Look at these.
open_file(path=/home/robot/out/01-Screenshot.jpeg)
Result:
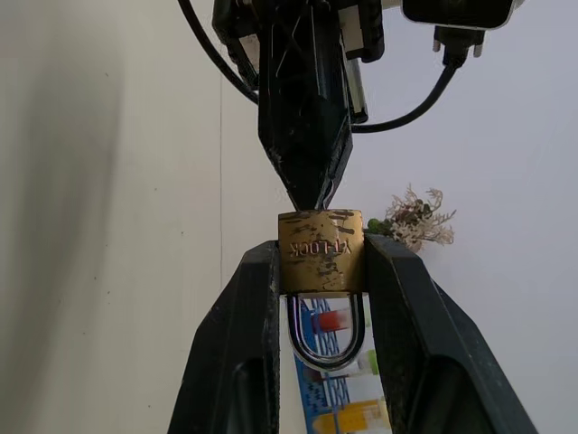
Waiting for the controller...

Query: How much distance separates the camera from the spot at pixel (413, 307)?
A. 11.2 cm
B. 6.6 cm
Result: B
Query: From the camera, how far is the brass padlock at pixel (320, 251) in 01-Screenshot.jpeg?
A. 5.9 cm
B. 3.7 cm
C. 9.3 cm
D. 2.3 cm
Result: C
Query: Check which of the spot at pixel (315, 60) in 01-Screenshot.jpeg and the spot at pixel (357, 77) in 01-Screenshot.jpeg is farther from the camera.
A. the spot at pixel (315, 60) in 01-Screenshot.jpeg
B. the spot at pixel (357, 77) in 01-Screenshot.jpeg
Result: B
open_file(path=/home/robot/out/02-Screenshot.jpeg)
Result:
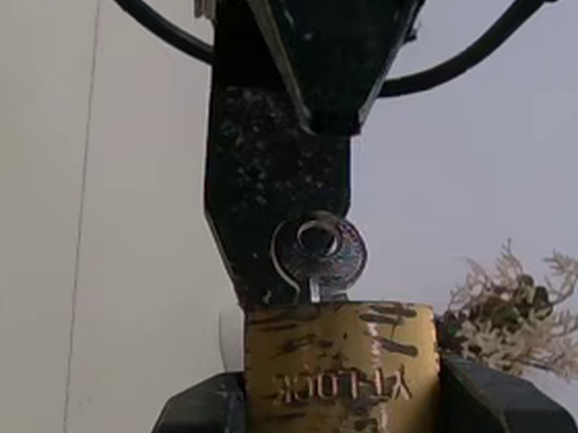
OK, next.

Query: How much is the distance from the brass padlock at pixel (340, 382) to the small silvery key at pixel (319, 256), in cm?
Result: 2.1 cm
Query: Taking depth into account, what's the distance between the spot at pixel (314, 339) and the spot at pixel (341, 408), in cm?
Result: 0.9 cm
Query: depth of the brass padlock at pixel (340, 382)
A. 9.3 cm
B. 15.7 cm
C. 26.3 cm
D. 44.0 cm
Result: A
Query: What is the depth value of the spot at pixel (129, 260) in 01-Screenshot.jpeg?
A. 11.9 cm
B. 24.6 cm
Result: B
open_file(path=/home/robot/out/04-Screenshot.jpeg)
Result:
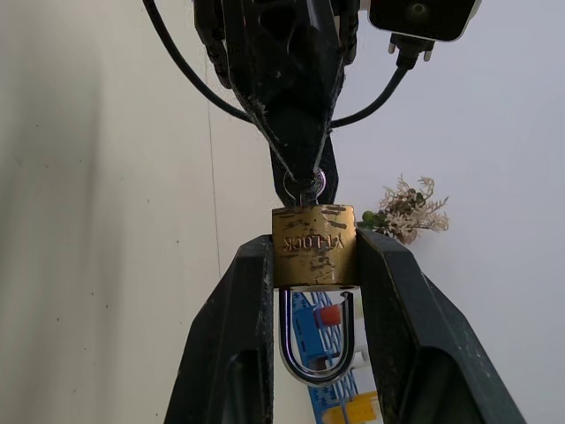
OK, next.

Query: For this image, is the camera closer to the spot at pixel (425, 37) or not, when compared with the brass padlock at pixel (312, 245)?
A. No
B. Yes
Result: A
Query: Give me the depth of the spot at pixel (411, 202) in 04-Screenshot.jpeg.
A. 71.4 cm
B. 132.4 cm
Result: A
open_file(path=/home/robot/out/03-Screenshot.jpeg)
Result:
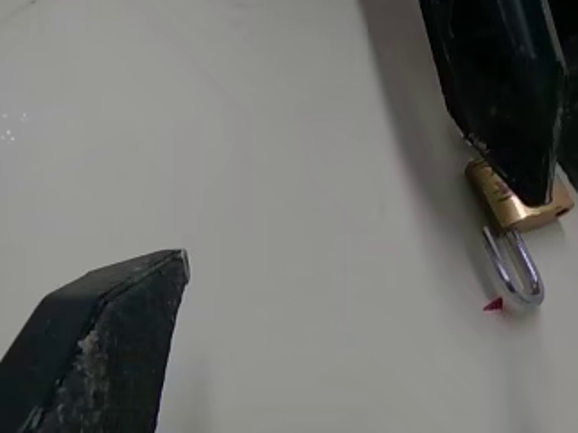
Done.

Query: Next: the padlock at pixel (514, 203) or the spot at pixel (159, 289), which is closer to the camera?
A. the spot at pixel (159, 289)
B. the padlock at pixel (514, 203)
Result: A
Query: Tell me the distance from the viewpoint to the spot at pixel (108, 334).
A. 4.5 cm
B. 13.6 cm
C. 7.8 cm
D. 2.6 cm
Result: C
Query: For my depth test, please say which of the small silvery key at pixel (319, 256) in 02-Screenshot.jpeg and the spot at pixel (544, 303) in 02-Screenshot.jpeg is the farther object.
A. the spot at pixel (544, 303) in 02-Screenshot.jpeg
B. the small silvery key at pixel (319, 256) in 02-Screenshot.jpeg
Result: A
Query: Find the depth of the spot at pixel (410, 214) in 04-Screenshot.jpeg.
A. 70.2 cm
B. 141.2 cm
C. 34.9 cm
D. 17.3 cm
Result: A
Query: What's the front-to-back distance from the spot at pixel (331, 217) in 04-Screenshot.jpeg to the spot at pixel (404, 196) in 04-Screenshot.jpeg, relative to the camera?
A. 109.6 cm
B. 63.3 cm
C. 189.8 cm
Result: B
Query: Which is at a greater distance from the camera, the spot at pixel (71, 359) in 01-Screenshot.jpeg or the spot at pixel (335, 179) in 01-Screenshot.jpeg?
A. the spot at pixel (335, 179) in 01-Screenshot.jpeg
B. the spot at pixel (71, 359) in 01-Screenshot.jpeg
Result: B
